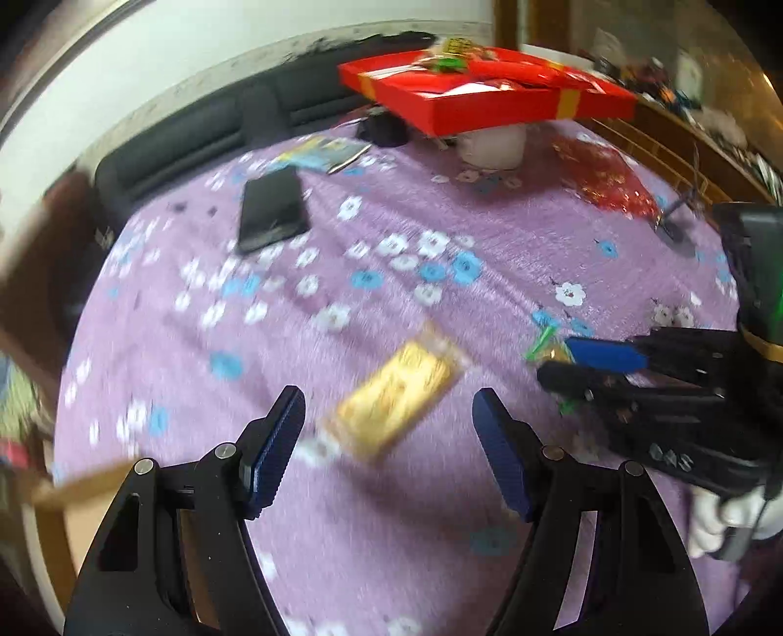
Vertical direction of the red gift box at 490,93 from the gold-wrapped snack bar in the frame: up
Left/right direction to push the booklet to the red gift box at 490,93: right.
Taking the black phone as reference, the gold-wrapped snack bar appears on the right side in the photo.
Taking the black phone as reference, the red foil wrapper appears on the right side in the photo.
